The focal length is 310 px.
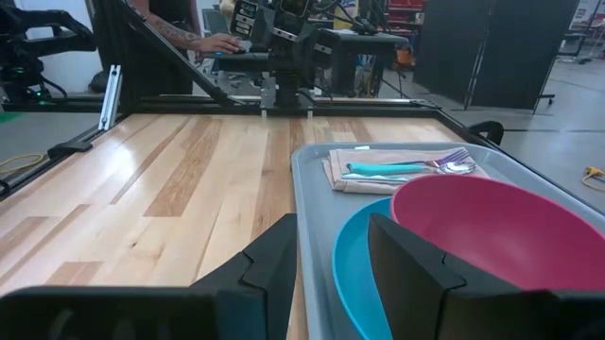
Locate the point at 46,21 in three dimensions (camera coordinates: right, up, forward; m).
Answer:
(-0.599, 0.351, 0.708)

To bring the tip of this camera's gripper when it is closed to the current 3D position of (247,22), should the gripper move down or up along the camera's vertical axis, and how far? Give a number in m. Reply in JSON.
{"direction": "up", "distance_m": 0.274}

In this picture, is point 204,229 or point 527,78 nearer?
point 204,229

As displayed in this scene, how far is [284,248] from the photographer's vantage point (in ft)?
0.25

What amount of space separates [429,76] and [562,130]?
1.65 m

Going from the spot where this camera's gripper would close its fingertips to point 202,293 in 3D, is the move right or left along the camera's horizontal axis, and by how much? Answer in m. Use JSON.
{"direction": "left", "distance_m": 0.022}

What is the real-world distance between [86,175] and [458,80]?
12.900 feet

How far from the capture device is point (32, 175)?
17.31 inches

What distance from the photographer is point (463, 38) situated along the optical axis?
3436mm

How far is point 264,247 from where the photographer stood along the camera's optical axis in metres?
0.08

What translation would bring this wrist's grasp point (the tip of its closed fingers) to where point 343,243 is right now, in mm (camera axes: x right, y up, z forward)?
(27, -48, 175)

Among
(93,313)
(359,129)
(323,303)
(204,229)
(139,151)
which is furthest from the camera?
(359,129)

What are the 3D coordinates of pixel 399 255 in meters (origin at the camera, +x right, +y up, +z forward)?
(0.025, -0.022, 0.079)

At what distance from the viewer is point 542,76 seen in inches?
127.45

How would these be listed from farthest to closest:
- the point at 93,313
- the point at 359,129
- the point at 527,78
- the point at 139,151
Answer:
the point at 527,78
the point at 359,129
the point at 139,151
the point at 93,313

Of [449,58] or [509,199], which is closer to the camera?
[509,199]

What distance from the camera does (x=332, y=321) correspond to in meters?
0.25

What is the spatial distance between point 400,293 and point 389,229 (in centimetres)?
1.8

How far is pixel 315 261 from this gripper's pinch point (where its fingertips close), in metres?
0.21

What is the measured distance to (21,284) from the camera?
27.4cm

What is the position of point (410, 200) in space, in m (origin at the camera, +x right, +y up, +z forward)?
(0.099, -0.027, 0.280)

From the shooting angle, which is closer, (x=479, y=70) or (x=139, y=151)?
(x=139, y=151)

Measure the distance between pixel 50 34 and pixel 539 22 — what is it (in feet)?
12.91

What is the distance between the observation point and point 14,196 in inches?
15.55

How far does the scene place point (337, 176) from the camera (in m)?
0.43

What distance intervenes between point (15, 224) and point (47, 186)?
86mm

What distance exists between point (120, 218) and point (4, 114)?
1.881 feet
